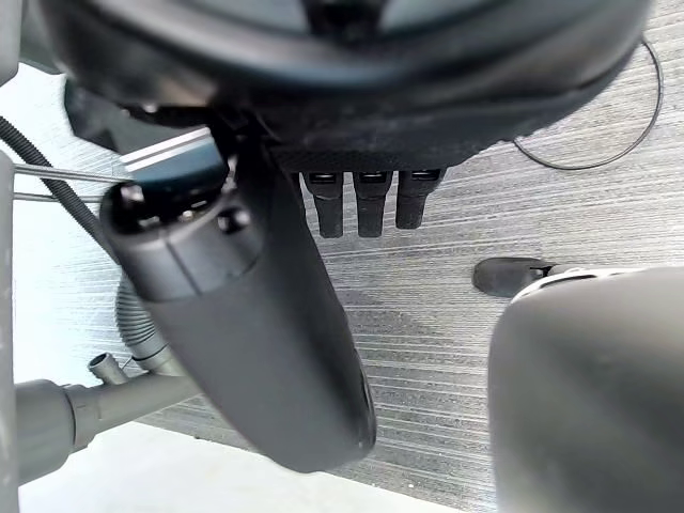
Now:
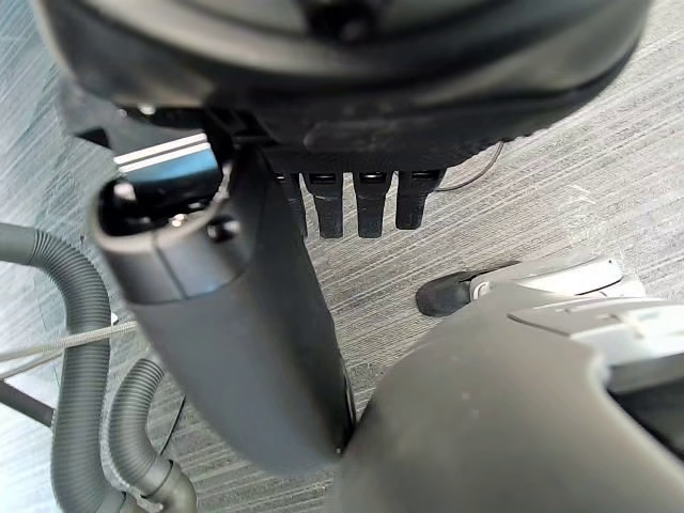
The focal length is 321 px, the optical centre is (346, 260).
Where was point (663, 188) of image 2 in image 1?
out of view
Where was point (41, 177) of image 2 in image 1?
hidden
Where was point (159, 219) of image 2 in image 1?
on the gripper
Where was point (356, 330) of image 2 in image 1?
[399, 279]
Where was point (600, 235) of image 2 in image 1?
out of view
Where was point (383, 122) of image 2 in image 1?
on the gripper
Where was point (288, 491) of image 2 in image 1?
hidden
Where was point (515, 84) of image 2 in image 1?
on the gripper
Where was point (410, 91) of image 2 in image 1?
on the gripper
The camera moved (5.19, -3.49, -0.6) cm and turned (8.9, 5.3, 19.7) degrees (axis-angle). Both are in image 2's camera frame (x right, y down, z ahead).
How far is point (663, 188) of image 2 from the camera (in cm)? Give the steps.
In image 1: out of view, so can't triangulate
Depth by eye ≈ 50.0 cm
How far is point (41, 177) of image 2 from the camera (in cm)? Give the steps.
In image 1: hidden, so can't triangulate
Depth by eye ≈ 110.1 cm
